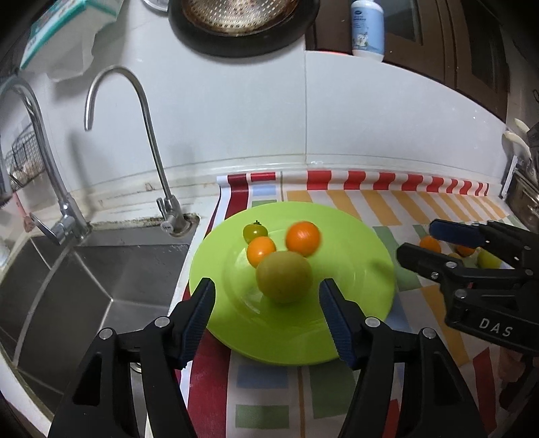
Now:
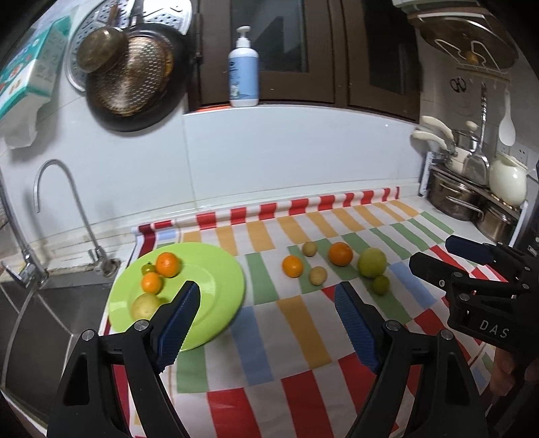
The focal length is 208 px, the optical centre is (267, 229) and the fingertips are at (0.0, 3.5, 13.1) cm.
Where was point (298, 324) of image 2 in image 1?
[441, 318]
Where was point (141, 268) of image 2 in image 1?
[243, 229]
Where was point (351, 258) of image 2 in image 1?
[474, 249]
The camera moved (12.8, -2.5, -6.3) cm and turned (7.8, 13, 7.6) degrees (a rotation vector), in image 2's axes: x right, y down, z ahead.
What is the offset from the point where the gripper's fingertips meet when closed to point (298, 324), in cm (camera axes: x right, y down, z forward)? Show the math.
In image 1: (441, 318)
Lens distortion: too large to triangulate
Depth ~ 24.2 cm
Right of the camera ~ 4.0 cm
Down from the camera ~ 12.1 cm
From the fingertips = (right, down, depth) - fingertips = (4.0, 12.1, 24.2) - (0.0, 3.5, 13.1) = (4.0, 8.6, 11.1) cm
Is that point where the fingertips would close? no
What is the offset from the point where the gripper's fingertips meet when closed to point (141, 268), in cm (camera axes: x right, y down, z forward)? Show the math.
In image 1: (243, 229)
Lens distortion: too large to triangulate
Depth ~ 29.2 cm
Right of the camera ~ -20.7 cm
Down from the camera ~ 6.5 cm
From the fingertips = (right, down, depth) - fingertips = (-20.7, 6.5, 29.2) - (0.0, 3.5, 13.1) = (-20.7, 3.0, 16.1) cm
Is that point where the fingertips would close? no
